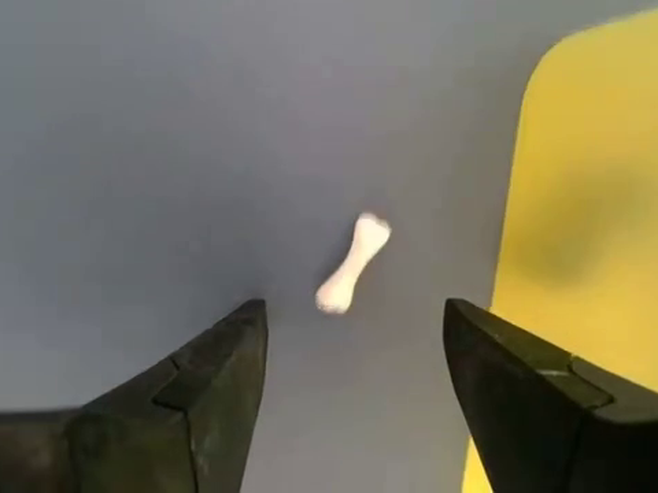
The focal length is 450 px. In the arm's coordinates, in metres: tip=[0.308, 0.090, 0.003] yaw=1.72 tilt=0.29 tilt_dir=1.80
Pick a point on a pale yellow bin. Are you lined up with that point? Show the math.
Pale yellow bin: at (624, 204)
Where the gripper would land: (350, 306)
Gap right in the image ≈ 0.046 m
Gap up in the image ≈ 0.031 m
Image right, in the arm's axes = (cos(yaw), sin(yaw)) = (cos(1.72), sin(1.72)) = (-0.149, 0.989)
Image up, in the arm's axes = (-sin(yaw), cos(yaw)) = (-0.989, -0.149)
Move = gap right * image right + gap up * image up = 0.046 * (-0.149, 0.989) + 0.031 * (-0.989, -0.149) = (-0.038, 0.041) m
Goal = tip + move = (0.308, 0.090) + (-0.038, 0.041) = (0.270, 0.131) m
Distance to move = sqrt((-0.038)^2 + 0.041^2) = 0.056 m
Lined up (within 0.02 m)? 0.056 >= 0.02, so no
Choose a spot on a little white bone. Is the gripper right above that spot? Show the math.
Little white bone: at (352, 263)
Where the gripper would land: (350, 306)
Gap right in the image ≈ -0.001 m
Gap up in the image ≈ 0.013 m
Image right, in the arm's axes = (cos(yaw), sin(yaw)) = (cos(1.72), sin(1.72)) = (-0.149, 0.989)
Image up, in the arm's axes = (-sin(yaw), cos(yaw)) = (-0.989, -0.149)
Move = gap right * image right + gap up * image up = -0.001 * (-0.149, 0.989) + 0.013 * (-0.989, -0.149) = (-0.013, -0.003) m
Goal = tip + move = (0.308, 0.090) + (-0.013, -0.003) = (0.295, 0.087) m
Distance to move = sqrt((-0.013)^2 + (-0.003)^2) = 0.013 m
Lined up (within 0.02 m)? 0.013 < 0.02, so yes
